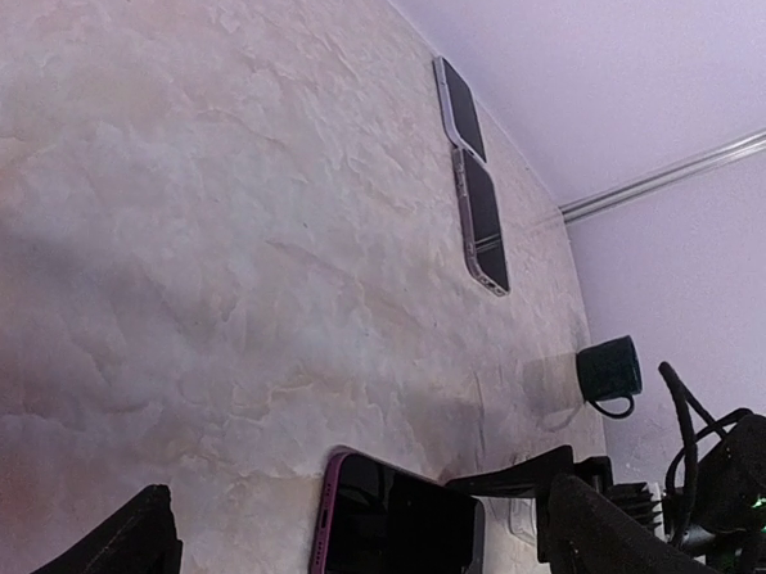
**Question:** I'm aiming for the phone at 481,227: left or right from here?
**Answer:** The answer is right.

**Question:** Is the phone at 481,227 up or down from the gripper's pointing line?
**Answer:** Go down.

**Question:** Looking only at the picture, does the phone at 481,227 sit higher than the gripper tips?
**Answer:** Yes.

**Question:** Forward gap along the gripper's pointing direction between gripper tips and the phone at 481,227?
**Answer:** I'd say 33.4 centimetres.

